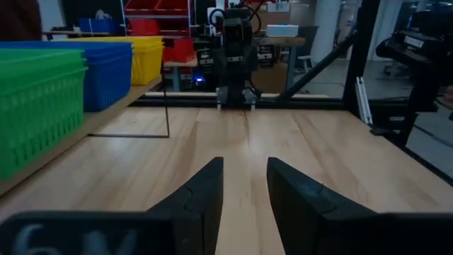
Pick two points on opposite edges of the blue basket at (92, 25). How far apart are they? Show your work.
Physical size ≈ 70.0 cm
Edges: (79, 25), (119, 26)
Apparent size = √((119 − 79)² + (26 − 25)²) = 40 px
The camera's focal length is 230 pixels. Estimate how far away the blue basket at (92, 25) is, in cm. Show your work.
Depth = focal length × physical size ÷ apparent size = 230 × 70.0 ÷ 40 = 402.5 cm
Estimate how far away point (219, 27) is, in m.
0.583
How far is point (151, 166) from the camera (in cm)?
43.1
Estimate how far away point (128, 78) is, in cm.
33.7
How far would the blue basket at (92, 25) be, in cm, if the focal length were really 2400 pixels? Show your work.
Depth = focal length × physical size ÷ apparent size = 2400 × 70.0 ÷ 40 = 4200.0 cm
